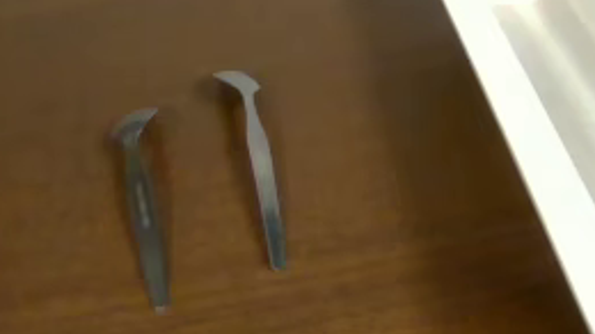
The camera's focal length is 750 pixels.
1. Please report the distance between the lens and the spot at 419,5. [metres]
approximately 0.421 m
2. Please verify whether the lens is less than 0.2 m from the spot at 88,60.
no
